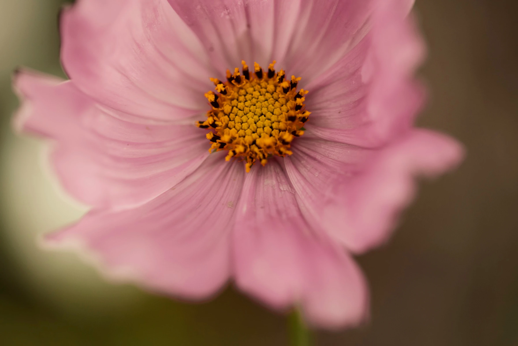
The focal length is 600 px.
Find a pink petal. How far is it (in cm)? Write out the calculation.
Pixel: (169, 234)
Opposite edges: (51, 245), (232, 214)
Size in pixels = sqrt((232 - 51)^2 + (245 - 214)^2) = 184 px
True size ≈ 2.4 cm
Distance from the camera = focal length * true size / size in pixels = 600 * 2.4 / 184 = 7.8 cm
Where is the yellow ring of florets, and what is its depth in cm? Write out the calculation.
Pixel: (255, 114)
Opposite edges: (206, 135), (307, 92)
Size in pixels = sqrt((307 - 206)^2 + (135 - 92)^2) = 110 px
True size ≈ 1.8 cm
Distance from the camera = focal length * true size / size in pixels = 600 * 1.8 / 110 = 9.8 cm
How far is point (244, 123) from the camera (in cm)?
9.6
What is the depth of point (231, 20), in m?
0.096
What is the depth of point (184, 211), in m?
0.088
